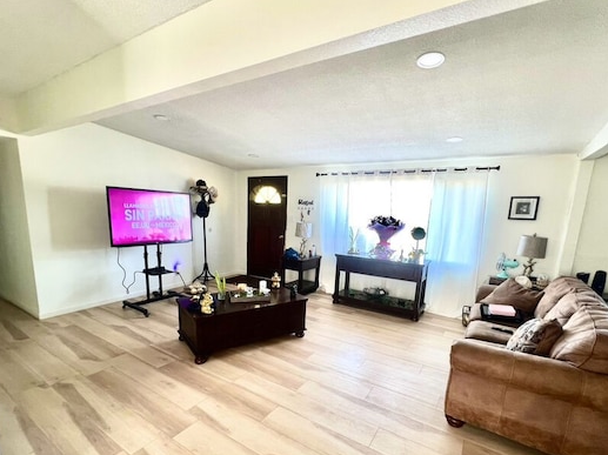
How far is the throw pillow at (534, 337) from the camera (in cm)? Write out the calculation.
Edges: (510, 337), (559, 337)
Real size: about 30.8 cm
Size in pixels = 559 - 510 = 49 px
Focal length: about 290 px
Depth = focal length * real size / size in pixels = 290 * 30.8 / 49 = 182.3 cm
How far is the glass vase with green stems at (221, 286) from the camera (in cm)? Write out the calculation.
Edges: (219, 274), (222, 300)
Real size: about 26.4 cm
Size in pixels = sqrt((222 - 219)^2 + (300 - 274)^2) = 26 px
Depth = focal length * real size / size in pixels = 290 * 26.4 / 26 = 294.5 cm
